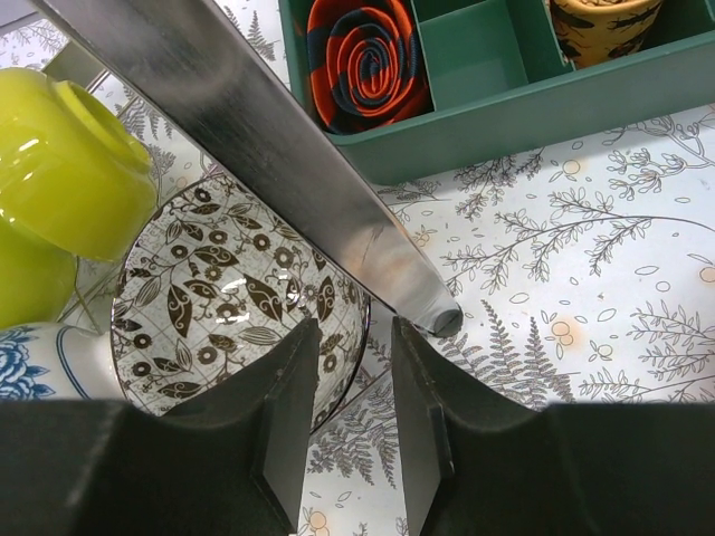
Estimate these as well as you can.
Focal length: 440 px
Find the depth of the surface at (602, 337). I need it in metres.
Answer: 0.233 m
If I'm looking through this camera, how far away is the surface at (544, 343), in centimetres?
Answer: 24.0 cm
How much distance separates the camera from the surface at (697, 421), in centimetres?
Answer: 3.3 cm
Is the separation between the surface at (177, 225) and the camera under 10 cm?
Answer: no
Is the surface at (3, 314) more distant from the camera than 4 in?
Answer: yes
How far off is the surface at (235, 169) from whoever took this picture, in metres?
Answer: 0.084 m
